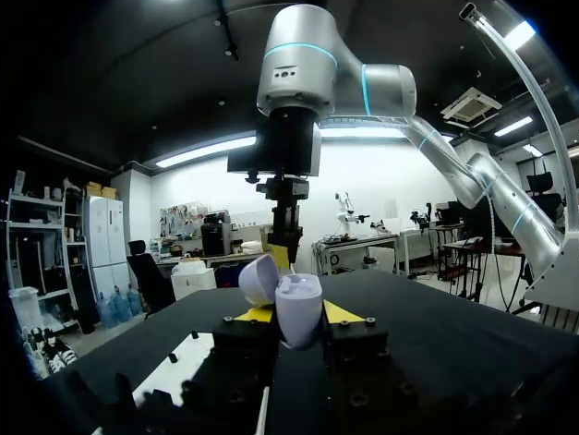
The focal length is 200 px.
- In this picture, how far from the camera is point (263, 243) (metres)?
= 2.46
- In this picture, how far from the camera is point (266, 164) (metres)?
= 0.20
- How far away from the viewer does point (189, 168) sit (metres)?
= 3.38
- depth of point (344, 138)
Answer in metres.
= 3.33
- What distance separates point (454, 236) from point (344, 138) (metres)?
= 2.64
